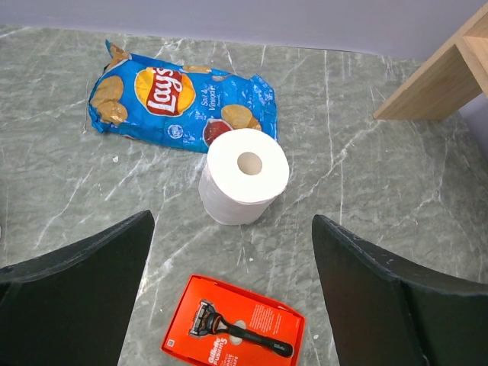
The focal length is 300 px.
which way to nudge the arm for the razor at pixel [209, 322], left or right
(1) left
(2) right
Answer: (1) left
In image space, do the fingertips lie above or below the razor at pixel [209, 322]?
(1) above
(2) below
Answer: (1) above
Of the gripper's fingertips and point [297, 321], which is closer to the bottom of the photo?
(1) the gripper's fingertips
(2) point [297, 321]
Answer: (2) point [297, 321]
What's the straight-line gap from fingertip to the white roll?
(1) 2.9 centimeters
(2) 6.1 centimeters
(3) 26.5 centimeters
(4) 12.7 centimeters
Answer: (3) 26.5 centimeters
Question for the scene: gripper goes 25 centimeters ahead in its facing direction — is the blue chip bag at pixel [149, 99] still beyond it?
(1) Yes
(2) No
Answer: (1) Yes
